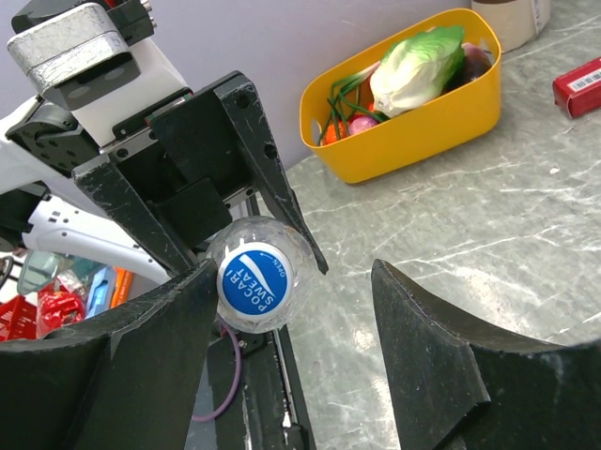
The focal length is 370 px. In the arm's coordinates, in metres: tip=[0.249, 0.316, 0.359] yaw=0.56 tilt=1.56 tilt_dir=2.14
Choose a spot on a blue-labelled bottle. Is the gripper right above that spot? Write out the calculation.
Blue-labelled bottle: at (266, 262)
Spot straight below the gripper: (294, 268)
Error right in the picture ≈ -0.008 m
Error up in the picture ≈ 0.002 m
Picture right, in the arm's axes = (cos(yaw), sin(yaw)) = (cos(0.56), sin(0.56)) = (0.847, 0.531)
Picture up, in the arm's axes = (-sin(yaw), cos(yaw)) = (-0.531, 0.847)
Move = error right × picture right + error up × picture up = -0.008 × (0.847, 0.531) + 0.002 × (-0.531, 0.847) = (-0.008, -0.003) m
New position = tip + move = (0.249, 0.316) + (-0.008, -0.003) = (0.241, 0.313) m
Distance to move = √((-0.008)² + (-0.003)²) = 0.009 m
Lined up (within 0.02 m)? 0.009 < 0.02, so yes
